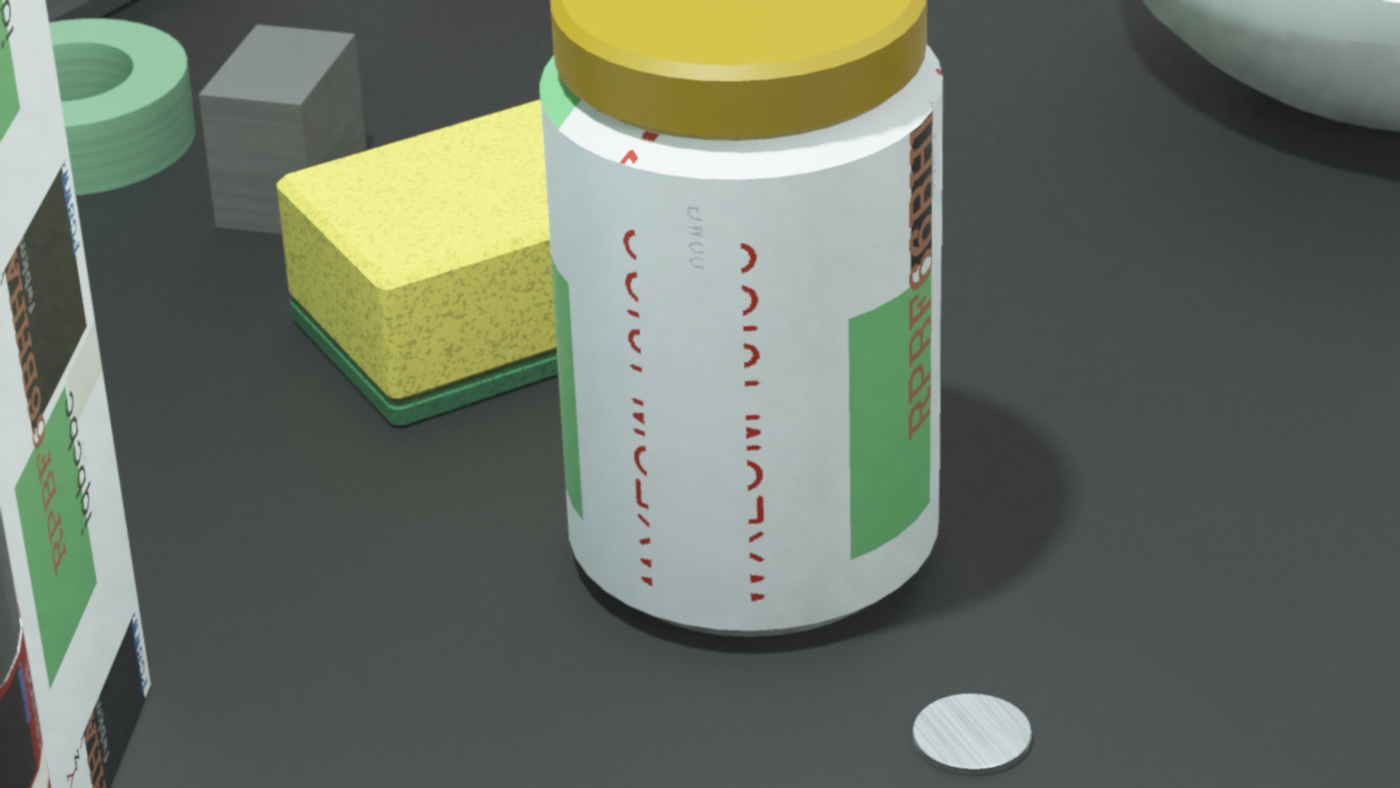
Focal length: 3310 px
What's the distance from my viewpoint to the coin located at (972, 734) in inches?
24.4
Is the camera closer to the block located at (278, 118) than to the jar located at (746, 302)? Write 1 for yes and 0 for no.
0
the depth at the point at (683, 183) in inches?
23.2
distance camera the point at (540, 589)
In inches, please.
26.2
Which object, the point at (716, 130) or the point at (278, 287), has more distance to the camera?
point at (278, 287)
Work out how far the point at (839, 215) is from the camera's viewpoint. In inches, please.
23.5
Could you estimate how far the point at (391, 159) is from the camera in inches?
29.2
